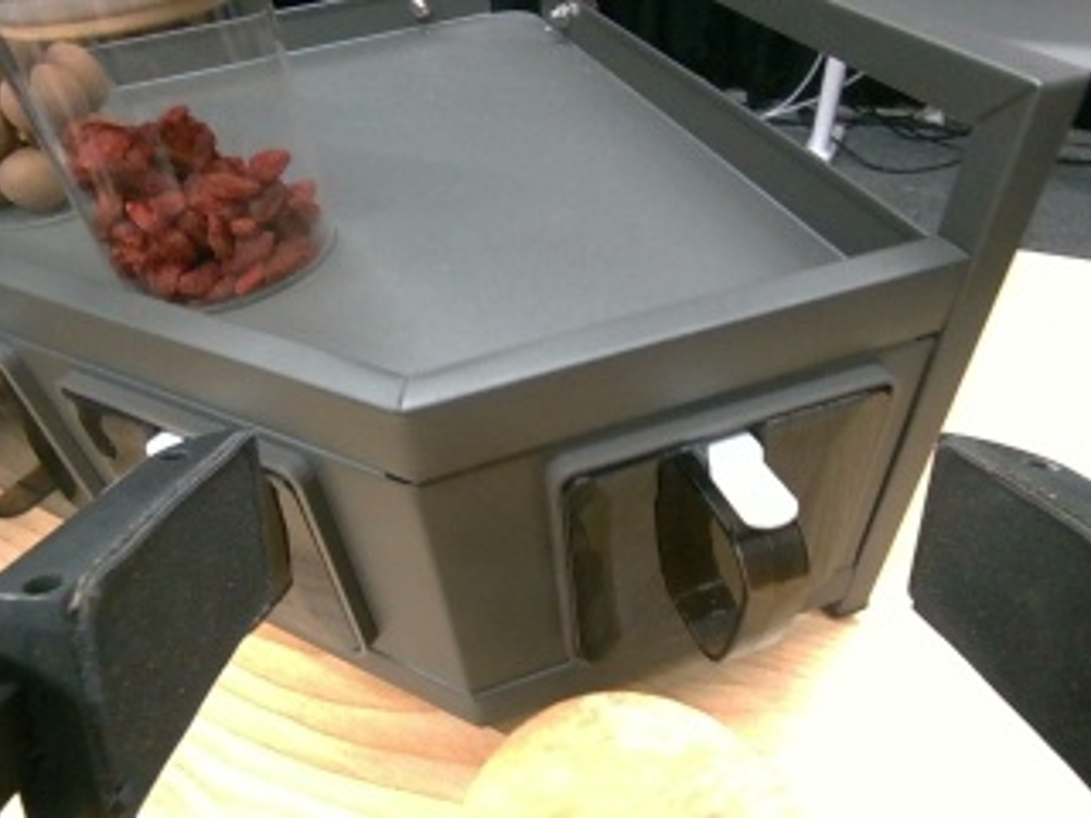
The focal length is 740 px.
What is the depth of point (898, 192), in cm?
163.6
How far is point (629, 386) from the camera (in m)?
0.149
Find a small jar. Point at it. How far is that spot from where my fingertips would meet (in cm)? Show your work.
Where the fingertips would meet: at (582, 451), depth ≈ 11.2 cm
Small jar: at (151, 76), depth ≈ 16.2 cm
Forward = object depth − fingertip depth = 16.2 − 11.2 = 5.0 cm
Right of the fingertips ≈ -9.1 cm
Down from the fingertips ≈ -8.0 cm
Distance = √(forward² + right² + down²) = √(5.0² + (-9.1)² + (-8.0)²) = 13.1 cm
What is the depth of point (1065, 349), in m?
0.343
